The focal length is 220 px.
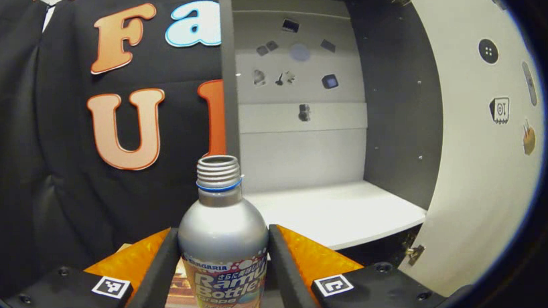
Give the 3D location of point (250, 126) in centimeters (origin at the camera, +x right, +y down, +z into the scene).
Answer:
(-5.4, -7.0, 48.3)

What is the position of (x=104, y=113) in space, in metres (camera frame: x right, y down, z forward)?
(-0.587, -0.151, 0.563)

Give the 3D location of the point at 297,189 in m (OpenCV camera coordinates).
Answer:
(0.062, 0.100, 0.533)

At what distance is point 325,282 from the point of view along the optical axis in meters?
0.08

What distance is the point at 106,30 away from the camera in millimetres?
494

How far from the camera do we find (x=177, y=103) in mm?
607

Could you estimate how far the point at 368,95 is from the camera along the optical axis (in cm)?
51.9

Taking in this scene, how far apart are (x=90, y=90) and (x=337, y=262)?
88.6cm

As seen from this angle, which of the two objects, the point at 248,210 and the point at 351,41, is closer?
the point at 248,210

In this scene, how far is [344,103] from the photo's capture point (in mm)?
518

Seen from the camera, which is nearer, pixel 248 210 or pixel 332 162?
pixel 248 210

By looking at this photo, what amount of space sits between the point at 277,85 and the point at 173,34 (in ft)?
1.46

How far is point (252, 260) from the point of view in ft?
0.40

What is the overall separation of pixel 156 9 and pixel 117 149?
62.6cm

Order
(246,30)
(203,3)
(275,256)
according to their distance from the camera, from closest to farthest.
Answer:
(275,256)
(246,30)
(203,3)

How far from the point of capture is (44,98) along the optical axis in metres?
0.44

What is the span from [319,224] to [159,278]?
0.30 metres

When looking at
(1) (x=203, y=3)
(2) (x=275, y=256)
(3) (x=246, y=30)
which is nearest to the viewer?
(2) (x=275, y=256)

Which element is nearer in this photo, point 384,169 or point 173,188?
point 384,169

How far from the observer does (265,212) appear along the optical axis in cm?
40.0

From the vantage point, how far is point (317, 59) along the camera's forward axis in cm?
50.2

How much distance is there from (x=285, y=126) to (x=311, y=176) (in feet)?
0.51

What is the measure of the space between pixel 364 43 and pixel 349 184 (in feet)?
1.40
